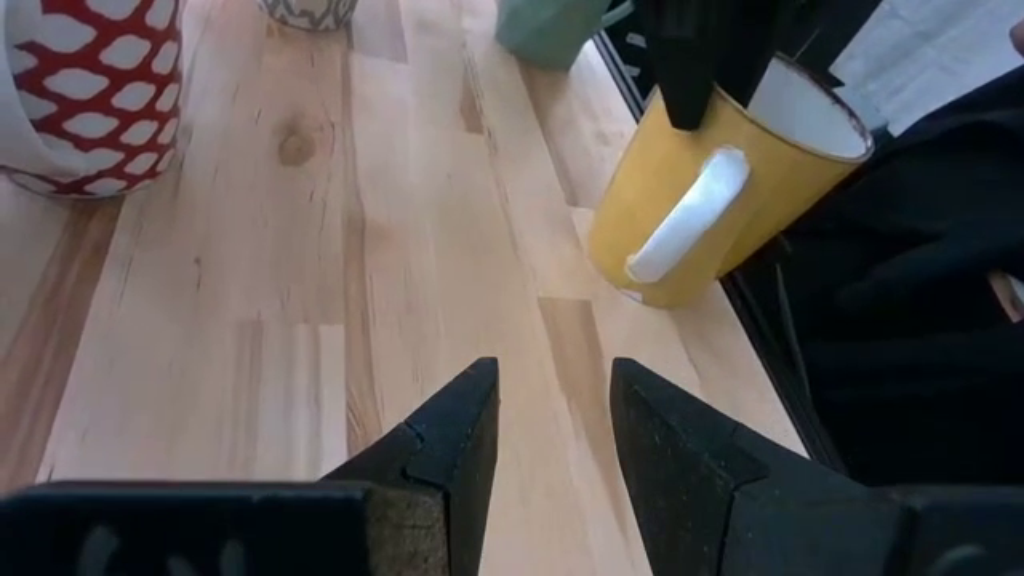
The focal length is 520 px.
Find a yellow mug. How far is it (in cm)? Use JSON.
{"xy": [703, 202], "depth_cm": 21.0}
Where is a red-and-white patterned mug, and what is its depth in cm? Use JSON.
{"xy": [80, 96], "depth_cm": 16.7}
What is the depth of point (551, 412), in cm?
22.6
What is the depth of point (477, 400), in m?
0.082
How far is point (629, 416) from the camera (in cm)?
9.2
